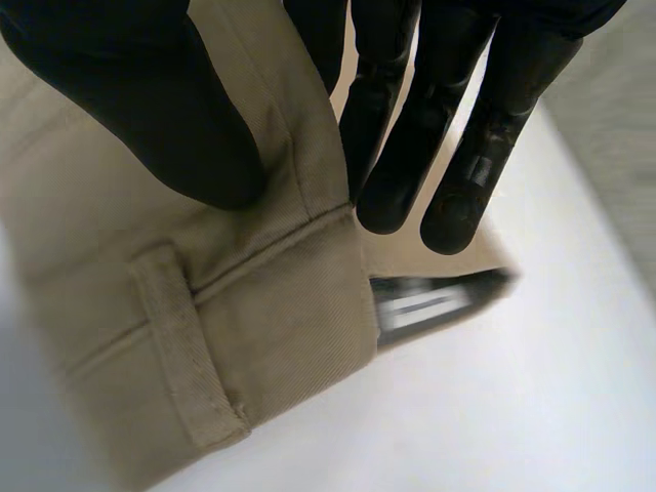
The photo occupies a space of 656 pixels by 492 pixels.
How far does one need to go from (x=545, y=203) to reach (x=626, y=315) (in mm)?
176

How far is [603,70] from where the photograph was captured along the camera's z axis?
1.853 ft

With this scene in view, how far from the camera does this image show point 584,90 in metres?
0.584

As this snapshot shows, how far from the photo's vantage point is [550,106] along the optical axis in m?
0.618

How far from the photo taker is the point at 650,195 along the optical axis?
55.0 centimetres

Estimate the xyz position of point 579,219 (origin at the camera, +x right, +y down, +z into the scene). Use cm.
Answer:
(34.0, -3.0, 53.5)

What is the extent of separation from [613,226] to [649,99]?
0.174m

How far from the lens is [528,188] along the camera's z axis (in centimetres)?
47.7

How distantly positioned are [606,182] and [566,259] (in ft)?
0.690

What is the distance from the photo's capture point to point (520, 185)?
0.467 metres

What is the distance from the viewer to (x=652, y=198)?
54.9 centimetres

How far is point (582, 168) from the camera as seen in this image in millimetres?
601

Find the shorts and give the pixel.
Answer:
(104, 288)

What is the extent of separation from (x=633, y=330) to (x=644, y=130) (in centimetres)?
27.1

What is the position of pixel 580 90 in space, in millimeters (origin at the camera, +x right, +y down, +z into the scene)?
(377, -224, 588)
